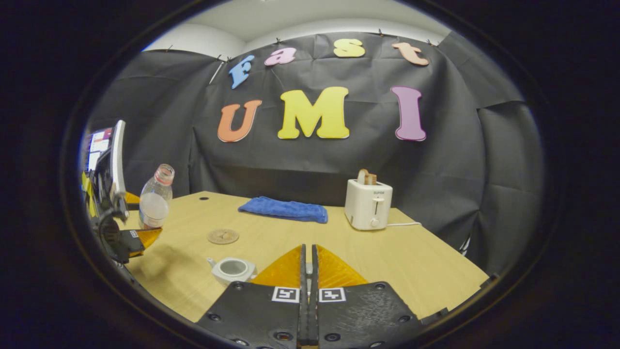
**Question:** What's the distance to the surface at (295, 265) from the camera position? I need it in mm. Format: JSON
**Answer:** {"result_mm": 103}

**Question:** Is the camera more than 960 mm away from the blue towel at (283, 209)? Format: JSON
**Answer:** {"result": false}

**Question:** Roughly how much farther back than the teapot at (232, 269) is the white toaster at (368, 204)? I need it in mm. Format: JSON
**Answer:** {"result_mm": 267}

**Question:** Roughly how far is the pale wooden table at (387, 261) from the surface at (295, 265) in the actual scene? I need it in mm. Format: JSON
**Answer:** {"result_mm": 299}

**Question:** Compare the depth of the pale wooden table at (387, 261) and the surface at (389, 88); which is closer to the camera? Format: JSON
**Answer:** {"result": "pale wooden table at (387, 261)"}

